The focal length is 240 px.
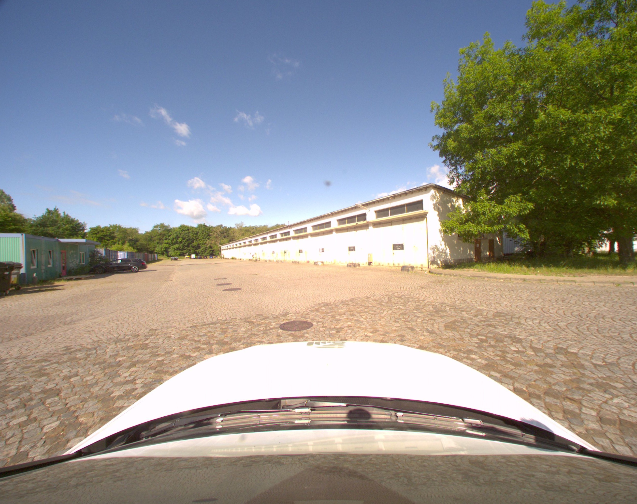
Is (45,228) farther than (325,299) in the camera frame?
Yes

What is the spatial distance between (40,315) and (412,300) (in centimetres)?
1072

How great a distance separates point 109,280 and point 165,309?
45.0 feet

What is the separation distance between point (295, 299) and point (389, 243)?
1350cm

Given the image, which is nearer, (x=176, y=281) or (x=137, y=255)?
(x=176, y=281)

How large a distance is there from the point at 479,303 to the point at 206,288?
1092 cm

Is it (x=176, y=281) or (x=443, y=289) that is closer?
(x=443, y=289)

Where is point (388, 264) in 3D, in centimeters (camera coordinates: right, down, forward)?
(543, 115, 1985)

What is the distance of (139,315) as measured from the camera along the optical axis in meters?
6.32

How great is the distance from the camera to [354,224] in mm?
22828

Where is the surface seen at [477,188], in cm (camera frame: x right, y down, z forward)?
(849, -338, 1311)

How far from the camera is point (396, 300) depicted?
708cm

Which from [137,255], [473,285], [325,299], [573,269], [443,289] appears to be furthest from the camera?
[137,255]

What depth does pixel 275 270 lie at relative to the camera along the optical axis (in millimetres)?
20805

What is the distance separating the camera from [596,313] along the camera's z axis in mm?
5151

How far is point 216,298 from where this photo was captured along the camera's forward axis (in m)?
8.64

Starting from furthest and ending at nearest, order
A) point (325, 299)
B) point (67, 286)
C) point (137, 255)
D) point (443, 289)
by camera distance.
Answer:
1. point (137, 255)
2. point (67, 286)
3. point (443, 289)
4. point (325, 299)

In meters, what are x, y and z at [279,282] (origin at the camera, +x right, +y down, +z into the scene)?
(-2.34, 1.70, 12.88)

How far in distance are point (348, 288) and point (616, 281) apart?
408 inches

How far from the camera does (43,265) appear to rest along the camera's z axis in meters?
15.9

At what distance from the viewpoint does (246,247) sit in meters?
64.1

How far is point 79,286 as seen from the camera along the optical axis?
1319 centimetres

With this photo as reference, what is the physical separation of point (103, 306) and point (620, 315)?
544 inches
